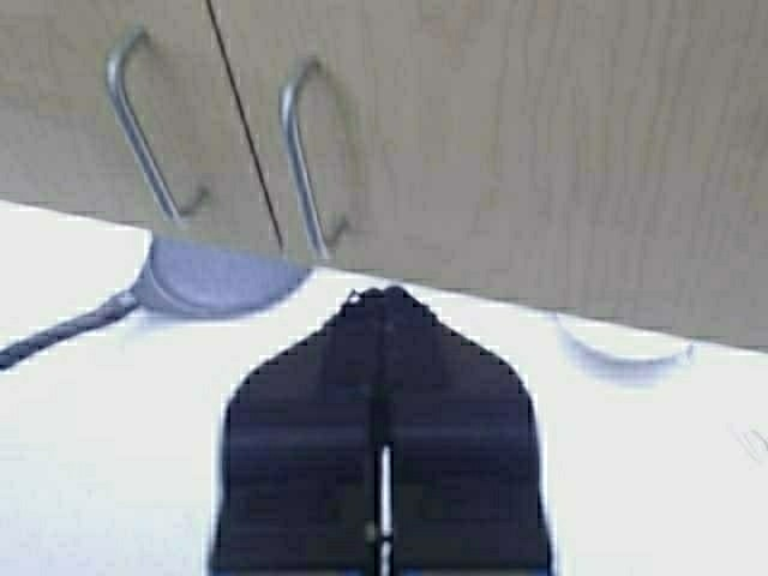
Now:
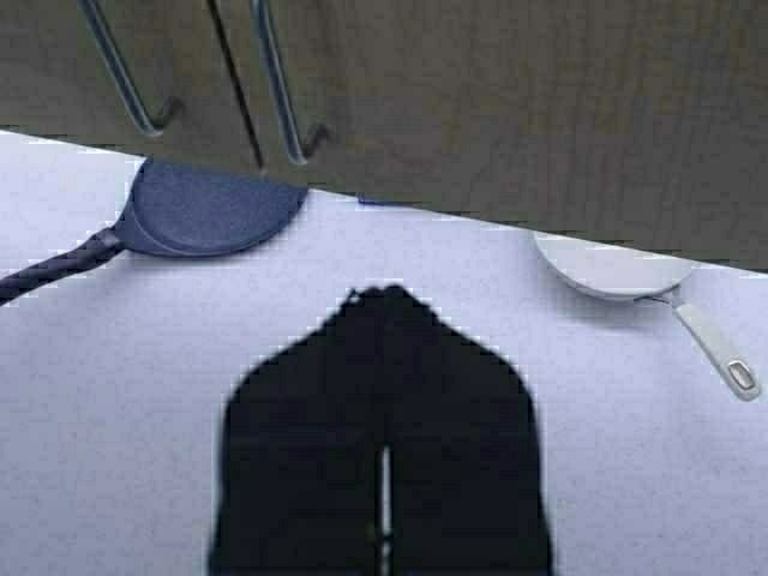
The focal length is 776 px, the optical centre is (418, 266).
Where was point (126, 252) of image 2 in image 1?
[143, 309]
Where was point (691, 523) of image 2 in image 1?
out of view
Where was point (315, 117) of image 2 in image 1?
[337, 212]
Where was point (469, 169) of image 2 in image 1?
[487, 264]
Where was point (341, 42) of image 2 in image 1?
[365, 149]
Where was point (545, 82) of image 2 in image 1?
[562, 192]
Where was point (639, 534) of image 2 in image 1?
out of view
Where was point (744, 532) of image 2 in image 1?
out of view
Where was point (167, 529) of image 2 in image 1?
out of view
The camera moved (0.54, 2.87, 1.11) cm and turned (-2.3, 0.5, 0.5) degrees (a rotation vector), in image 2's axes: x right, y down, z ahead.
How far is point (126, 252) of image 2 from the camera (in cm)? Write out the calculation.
In image 1: (143, 309)
Lens distortion: small
With the camera's turn undone = (143, 309) rotated by (2.3, -0.5, -0.5) degrees = (136, 280)
Disparity in y = 280 - 252 = 28 px
Pixels from centre = 280 - 266 = 14 px
Depth = (focal length × move down - pixels from centre × move ahead) / disparity = (776 × 2.87 - 14 × 1.11) / 28 = (2227.12 - 15.54) / 28 = 2211.58 / 28 = 79.0 cm
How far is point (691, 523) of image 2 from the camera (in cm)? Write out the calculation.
In image 1: out of view, so can't triangulate
Estimated depth ≈ 60.9 cm
